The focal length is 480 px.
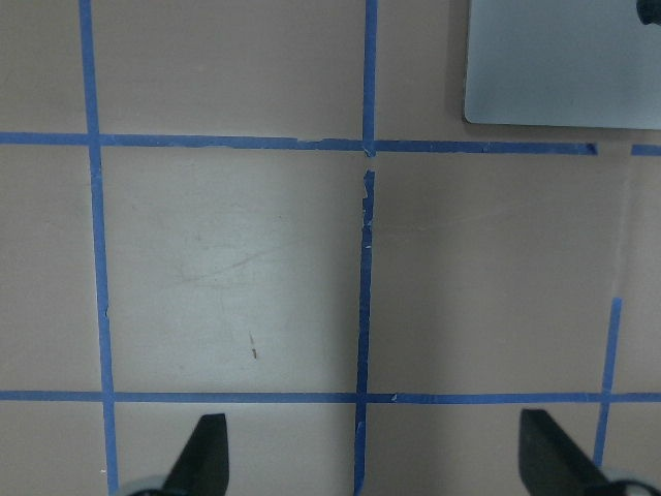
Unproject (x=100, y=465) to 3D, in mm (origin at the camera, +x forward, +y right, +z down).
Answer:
(473, -230, 213)

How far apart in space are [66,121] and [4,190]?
85 millimetres

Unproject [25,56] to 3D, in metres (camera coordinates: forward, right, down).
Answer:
(0.406, -0.263, -0.165)

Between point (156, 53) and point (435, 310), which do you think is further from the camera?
point (435, 310)

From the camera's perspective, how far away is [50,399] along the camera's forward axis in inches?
18.07

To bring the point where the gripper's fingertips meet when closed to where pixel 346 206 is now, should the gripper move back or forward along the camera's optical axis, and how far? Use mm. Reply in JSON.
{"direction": "forward", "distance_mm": 275}

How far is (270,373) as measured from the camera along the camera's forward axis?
0.461 metres

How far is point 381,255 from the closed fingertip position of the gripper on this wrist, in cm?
29.1

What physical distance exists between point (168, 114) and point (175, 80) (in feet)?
0.096

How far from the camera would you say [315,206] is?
435mm

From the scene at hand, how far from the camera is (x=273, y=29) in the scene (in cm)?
40.8

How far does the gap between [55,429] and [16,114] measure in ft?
0.974

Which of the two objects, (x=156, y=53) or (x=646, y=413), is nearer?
(x=156, y=53)

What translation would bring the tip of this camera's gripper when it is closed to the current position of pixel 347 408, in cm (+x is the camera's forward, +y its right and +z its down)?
(30.9, 0.2, 9.8)

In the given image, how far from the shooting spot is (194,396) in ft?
1.518

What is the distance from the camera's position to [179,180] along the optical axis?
427mm

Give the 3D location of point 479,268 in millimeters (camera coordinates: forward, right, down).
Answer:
(449, 137, 17)

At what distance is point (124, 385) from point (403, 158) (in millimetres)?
339

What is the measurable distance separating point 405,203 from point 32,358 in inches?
14.93

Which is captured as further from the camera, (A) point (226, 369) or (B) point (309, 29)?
(A) point (226, 369)

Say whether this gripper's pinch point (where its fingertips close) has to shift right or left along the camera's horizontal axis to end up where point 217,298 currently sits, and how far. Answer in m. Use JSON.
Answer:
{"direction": "left", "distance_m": 0.120}

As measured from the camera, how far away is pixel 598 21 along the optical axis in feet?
1.328

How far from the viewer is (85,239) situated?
1.424 ft

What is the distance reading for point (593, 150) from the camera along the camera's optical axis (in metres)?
0.433

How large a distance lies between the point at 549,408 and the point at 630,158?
25.0cm
